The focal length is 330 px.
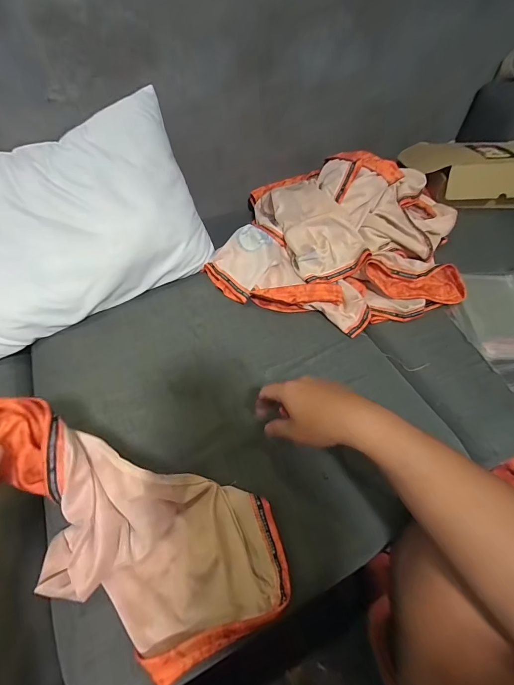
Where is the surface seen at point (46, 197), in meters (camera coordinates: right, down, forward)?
(-0.320, -0.221, 0.502)

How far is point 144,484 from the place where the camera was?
33.4 centimetres

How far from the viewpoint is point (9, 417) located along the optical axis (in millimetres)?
306

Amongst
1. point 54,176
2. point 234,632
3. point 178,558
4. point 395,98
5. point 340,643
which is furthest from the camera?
point 395,98

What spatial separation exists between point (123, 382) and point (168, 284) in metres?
0.21

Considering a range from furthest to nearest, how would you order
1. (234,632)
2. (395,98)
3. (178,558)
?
(395,98), (178,558), (234,632)

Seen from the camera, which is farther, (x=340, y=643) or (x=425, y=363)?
(x=340, y=643)

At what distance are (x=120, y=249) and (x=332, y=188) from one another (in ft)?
1.41

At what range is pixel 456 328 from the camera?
577 mm

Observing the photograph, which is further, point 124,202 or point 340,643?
point 340,643

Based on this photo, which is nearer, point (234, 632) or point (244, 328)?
point (234, 632)

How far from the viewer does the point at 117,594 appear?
0.34 m

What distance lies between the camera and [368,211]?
64.8 centimetres

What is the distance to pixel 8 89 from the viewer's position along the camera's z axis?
0.50m

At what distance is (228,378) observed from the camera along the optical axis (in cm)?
50.6

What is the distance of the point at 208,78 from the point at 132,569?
2.517ft

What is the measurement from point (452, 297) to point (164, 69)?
65.1 cm

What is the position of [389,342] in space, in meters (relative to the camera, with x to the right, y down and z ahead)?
(0.234, 0.000, 0.580)

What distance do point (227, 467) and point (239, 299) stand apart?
29.8cm

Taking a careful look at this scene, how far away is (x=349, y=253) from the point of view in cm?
62.2

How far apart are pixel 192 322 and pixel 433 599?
476 mm

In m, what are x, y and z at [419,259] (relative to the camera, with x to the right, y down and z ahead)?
(0.314, -0.160, 0.637)

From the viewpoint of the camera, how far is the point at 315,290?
0.58 m
